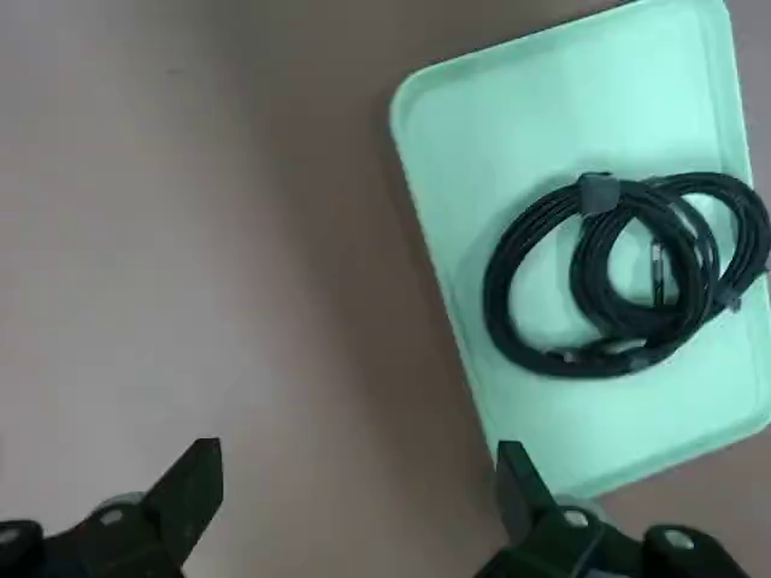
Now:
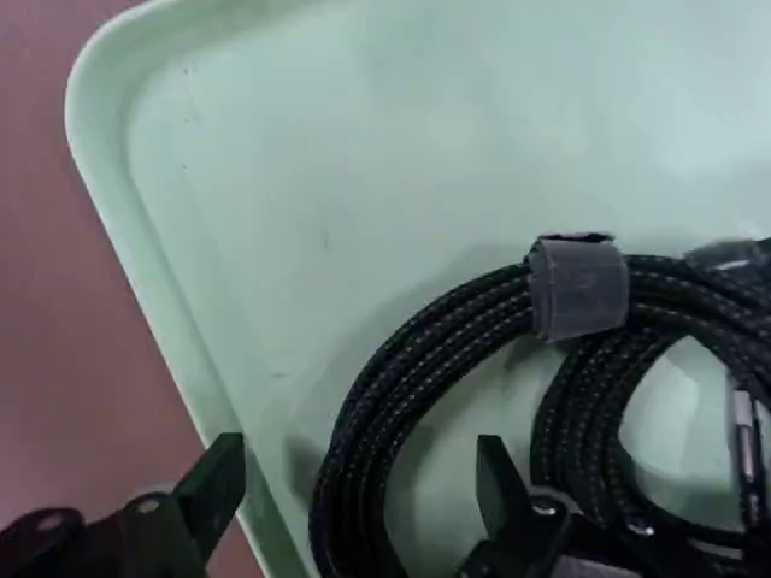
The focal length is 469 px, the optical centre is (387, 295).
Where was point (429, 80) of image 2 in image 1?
[535, 111]
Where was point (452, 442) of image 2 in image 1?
[532, 279]
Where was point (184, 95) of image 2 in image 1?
[428, 110]
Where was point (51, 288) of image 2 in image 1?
[351, 197]
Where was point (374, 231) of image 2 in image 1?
[506, 178]
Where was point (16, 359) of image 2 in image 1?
[328, 233]
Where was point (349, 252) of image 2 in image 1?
[494, 186]
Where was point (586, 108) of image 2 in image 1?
[598, 128]
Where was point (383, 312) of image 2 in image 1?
[507, 215]
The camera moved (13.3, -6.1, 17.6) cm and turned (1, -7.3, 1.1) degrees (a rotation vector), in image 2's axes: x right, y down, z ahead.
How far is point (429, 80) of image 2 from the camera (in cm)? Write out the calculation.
Same point in image 1: (535, 111)
Lens distortion: small
With the camera's turn undone = (535, 111) rotated by (-1, 7.3, -1.1) degrees = (599, 108)
Parallax in x = 599 - 429 = 170 px
Pixels from centre = 599 - 387 = 212 px
Depth = (focal length · move right - pixels from centre · move ahead) / parallax = (469 · 13.3 - 212 · 17.6) / 170 = (6237.7 - 3731.2) / 170 = 2506.5 / 170 = 14.7 cm
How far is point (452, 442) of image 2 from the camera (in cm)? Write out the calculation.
Same point in image 1: (532, 279)
Lens distortion: small
With the camera's turn undone = (532, 279) rotated by (-1, 7.3, -1.1) degrees = (600, 283)
Parallax in y = 283 - 442 = -159 px
Pixels from centre = 283 - 295 = -12 px
Depth = (focal length · move down - pixels from centre · move ahead) / parallax = (469 · (-6.1) - (-12) · 17.6) / (-159) = (-2860.9 - (-211.2)) / (-159) = -2649.7 / (-159) = 16.7 cm
